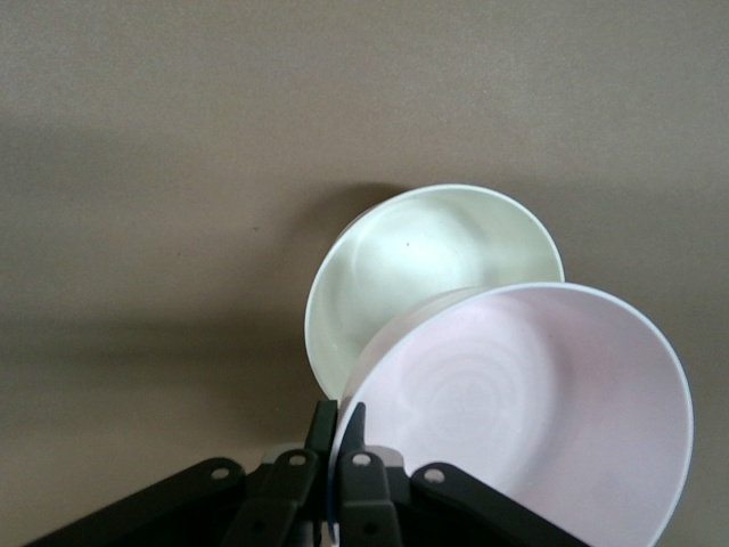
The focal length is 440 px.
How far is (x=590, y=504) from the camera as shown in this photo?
18.1 centimetres

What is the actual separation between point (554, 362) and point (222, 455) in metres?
0.175

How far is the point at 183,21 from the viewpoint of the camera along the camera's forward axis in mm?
171

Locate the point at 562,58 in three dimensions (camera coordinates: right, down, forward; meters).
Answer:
(0.091, -0.103, 0.206)

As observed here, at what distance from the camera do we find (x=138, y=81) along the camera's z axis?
6.87 inches

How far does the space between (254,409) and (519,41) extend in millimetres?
221

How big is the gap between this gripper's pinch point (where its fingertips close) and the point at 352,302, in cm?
7.4

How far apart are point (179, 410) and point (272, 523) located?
0.520 ft

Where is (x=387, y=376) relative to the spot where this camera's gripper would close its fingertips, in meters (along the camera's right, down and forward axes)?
(0.018, -0.023, 0.011)

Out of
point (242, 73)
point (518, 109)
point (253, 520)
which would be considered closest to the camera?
point (253, 520)

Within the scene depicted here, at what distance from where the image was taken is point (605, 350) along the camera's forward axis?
174 mm

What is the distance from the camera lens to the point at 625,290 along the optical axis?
0.842 ft

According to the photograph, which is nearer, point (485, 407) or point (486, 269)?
point (485, 407)

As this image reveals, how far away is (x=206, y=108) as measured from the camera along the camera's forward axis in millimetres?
183

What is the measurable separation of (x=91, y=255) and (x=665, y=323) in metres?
0.318

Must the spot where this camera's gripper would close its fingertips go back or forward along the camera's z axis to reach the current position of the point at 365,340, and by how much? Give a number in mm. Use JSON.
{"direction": "forward", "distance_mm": 61}

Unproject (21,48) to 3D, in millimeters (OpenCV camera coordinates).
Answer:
(-129, -86, 164)

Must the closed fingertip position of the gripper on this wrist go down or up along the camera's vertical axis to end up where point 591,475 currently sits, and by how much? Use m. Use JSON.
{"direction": "down", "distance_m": 0.020}

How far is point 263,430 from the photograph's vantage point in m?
0.236

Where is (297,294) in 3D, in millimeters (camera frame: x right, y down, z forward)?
(-34, 8, 217)

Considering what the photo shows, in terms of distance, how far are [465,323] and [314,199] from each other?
8.7 cm

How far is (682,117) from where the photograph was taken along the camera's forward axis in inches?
9.00

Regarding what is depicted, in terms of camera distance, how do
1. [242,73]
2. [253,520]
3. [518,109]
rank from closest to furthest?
[253,520] → [242,73] → [518,109]

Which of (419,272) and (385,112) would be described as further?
(419,272)

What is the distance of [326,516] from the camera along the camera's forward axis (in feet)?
0.407

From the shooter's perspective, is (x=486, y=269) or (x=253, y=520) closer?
(x=253, y=520)

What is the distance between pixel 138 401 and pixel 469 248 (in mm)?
181
